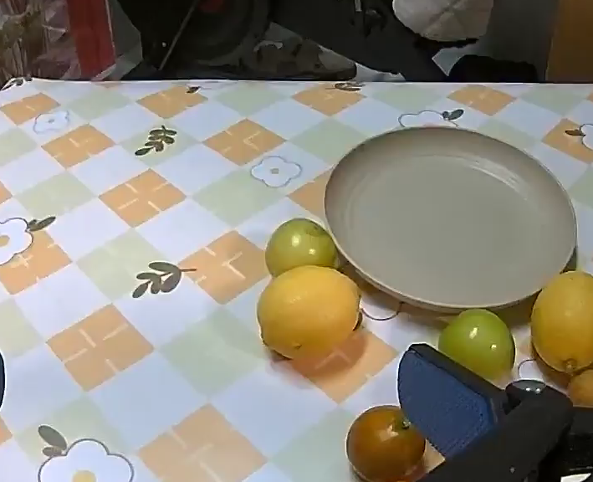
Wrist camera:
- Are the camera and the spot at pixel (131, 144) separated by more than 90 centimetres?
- no
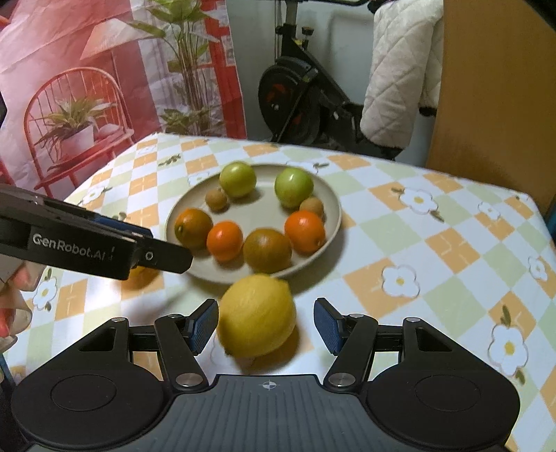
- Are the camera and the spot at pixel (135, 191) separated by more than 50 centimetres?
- no
